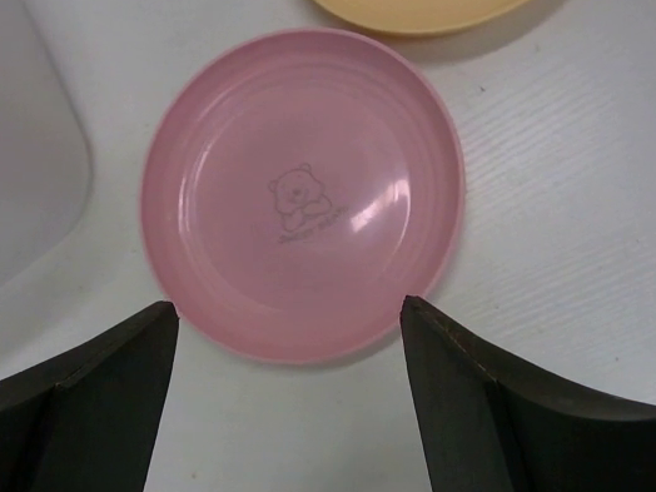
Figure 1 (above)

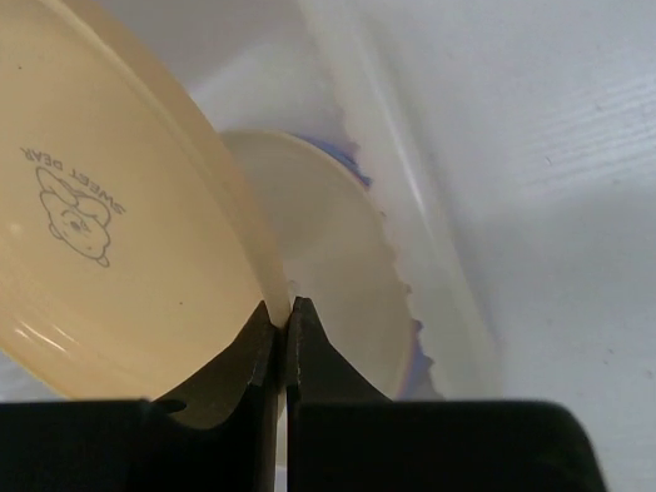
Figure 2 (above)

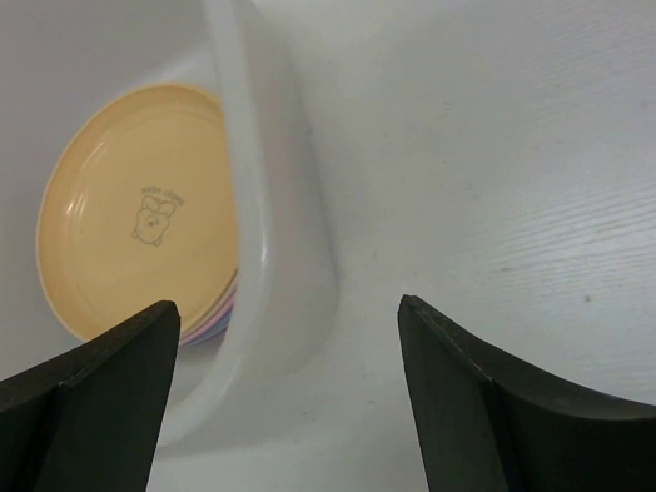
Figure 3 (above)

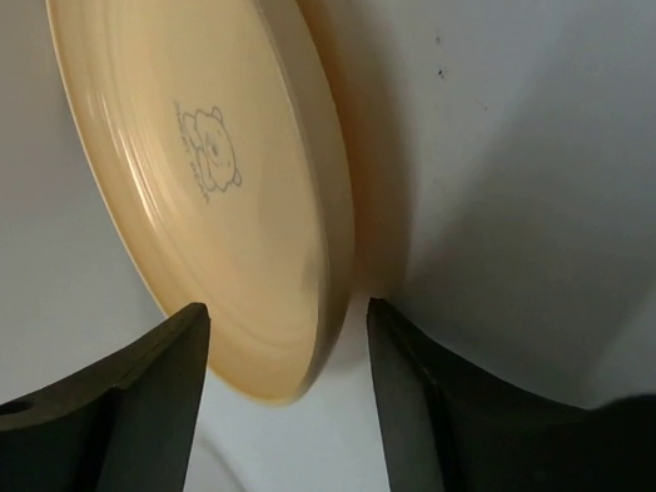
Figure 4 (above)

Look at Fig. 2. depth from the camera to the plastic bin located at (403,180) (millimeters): 149
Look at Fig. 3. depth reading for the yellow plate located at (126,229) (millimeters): 378
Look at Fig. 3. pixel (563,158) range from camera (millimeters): 305
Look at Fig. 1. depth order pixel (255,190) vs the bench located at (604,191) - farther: pixel (255,190)
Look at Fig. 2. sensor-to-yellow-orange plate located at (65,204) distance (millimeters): 172
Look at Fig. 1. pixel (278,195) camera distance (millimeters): 314
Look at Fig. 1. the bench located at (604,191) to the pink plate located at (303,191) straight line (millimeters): 169
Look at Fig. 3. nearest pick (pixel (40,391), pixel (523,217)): pixel (40,391)
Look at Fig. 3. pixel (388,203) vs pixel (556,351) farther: pixel (388,203)
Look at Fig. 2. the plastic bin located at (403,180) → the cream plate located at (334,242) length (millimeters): 128
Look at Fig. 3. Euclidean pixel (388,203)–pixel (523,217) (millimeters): 88
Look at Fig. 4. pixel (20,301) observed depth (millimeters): 308
